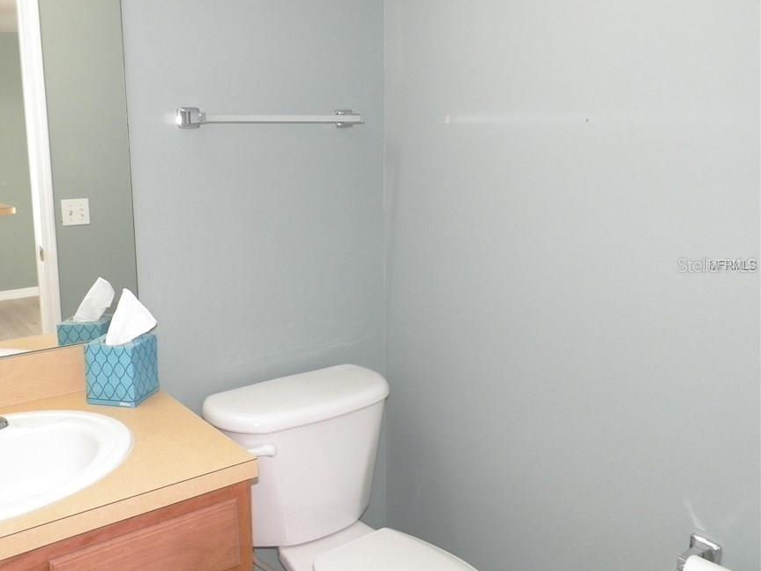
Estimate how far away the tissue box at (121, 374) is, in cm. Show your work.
Edges: (134, 339), (133, 407)
Physical size: about 14.7 cm
Size in the image = sqrt((134 - 133)^2 + (407 - 339)^2) = 68 px
Focal length: about 650 px
Distance from the camera = focal length * physical size / size in the image = 650 * 14.7 / 68 = 140.5 cm
